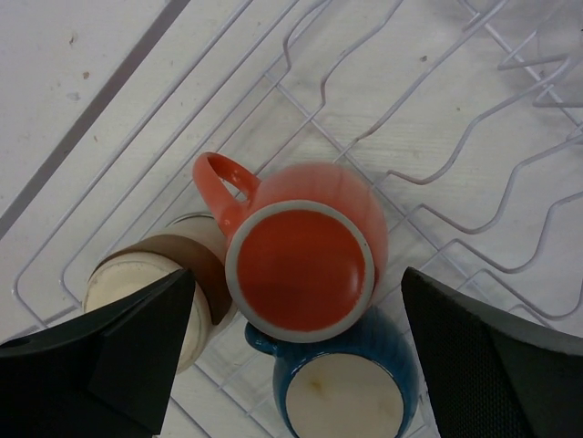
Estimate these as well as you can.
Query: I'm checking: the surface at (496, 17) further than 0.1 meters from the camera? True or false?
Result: True
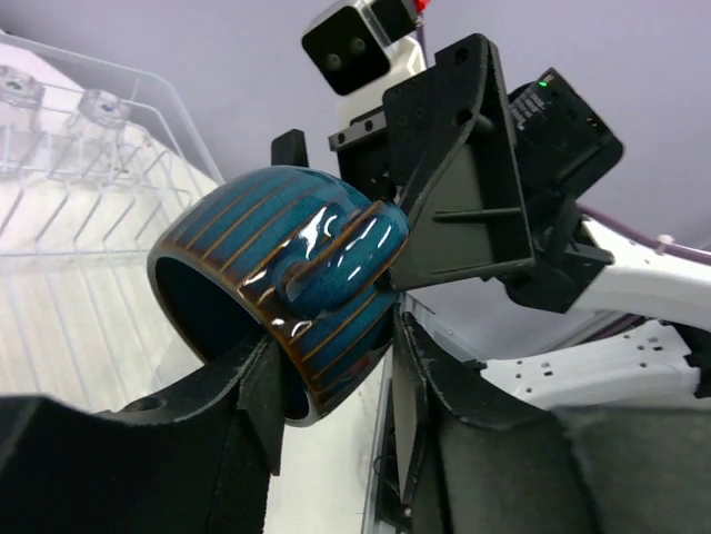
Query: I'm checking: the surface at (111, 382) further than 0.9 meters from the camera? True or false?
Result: False
